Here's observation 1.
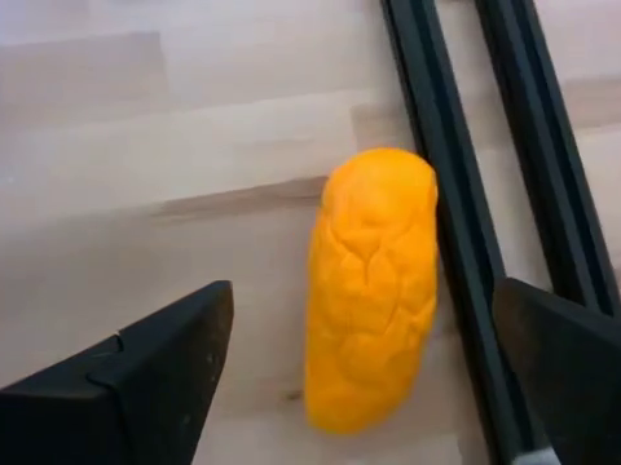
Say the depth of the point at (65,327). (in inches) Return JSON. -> {"estimate_in": 8}
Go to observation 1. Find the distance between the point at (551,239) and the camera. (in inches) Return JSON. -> {"estimate_in": 8}
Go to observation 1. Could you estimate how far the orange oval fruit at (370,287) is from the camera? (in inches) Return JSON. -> {"estimate_in": 6}
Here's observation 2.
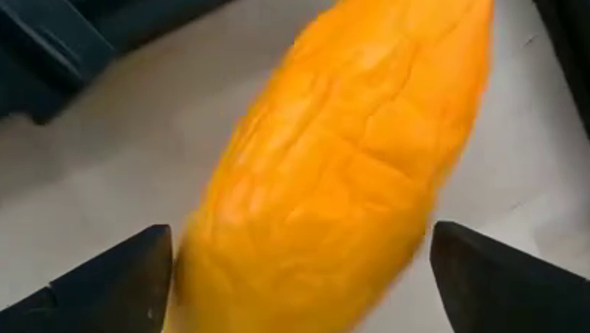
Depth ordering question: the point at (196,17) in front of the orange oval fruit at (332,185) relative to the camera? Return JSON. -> {"estimate": false}
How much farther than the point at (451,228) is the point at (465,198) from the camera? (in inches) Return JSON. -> {"estimate_in": 2}
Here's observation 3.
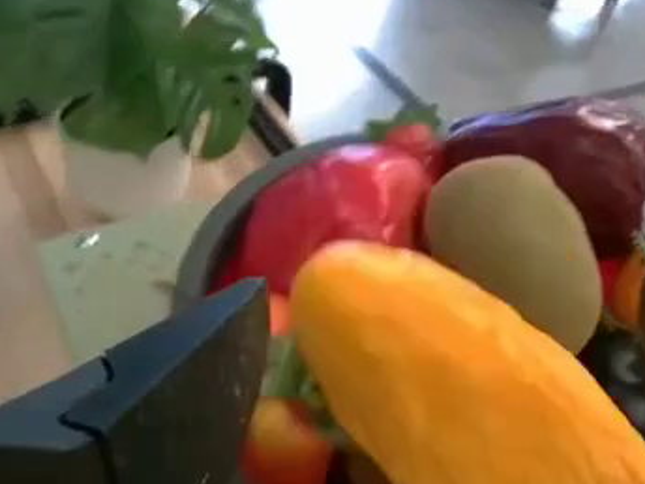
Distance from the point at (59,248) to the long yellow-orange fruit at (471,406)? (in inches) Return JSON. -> {"estimate_in": 10}
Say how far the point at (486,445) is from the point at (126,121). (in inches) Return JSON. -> {"estimate_in": 12}
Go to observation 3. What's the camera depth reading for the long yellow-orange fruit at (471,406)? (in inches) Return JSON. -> {"estimate_in": 5}
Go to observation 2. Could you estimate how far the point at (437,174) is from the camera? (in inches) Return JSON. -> {"estimate_in": 4}
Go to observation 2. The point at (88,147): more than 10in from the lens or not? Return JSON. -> {"estimate": false}
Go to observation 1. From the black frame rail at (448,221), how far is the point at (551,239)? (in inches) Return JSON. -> {"estimate_in": 2}
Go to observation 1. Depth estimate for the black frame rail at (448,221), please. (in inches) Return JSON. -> {"estimate_in": 8}
